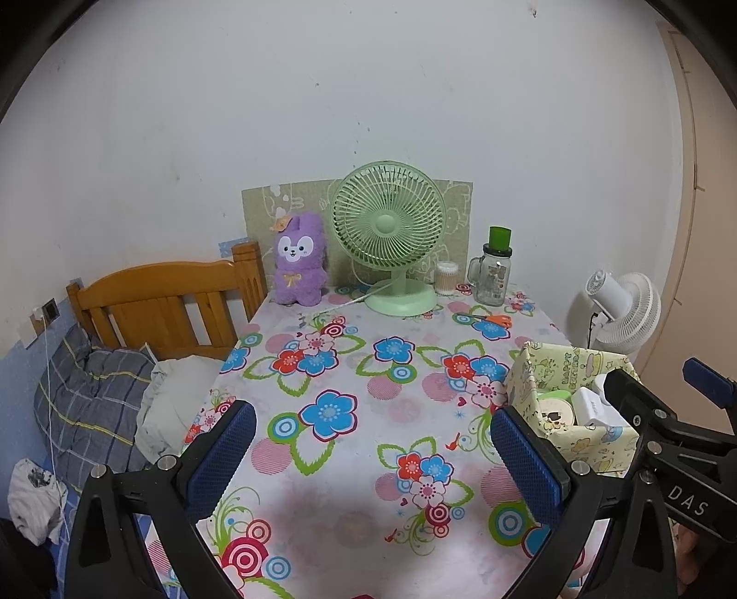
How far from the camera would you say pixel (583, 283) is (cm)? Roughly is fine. 78 cm.
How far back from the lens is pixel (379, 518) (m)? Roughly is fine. 0.25 m.
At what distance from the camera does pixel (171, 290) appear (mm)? 705 mm.
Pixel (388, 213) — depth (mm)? 466 mm.
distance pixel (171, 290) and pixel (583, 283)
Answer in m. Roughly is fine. 1.35 m.
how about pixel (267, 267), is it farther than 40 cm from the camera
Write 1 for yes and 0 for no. 1
